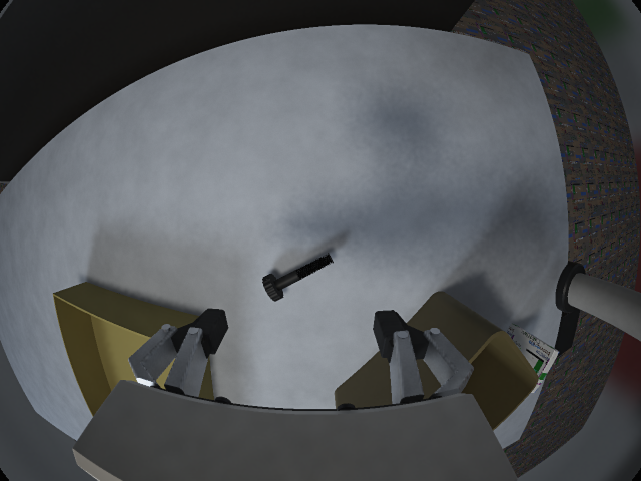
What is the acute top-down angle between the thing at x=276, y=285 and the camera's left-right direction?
about 28°
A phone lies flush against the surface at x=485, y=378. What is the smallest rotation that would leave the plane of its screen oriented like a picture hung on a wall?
about 0°
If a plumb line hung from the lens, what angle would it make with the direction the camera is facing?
about 6°
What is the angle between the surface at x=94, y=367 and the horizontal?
about 90°
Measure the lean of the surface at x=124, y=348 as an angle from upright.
about 90°
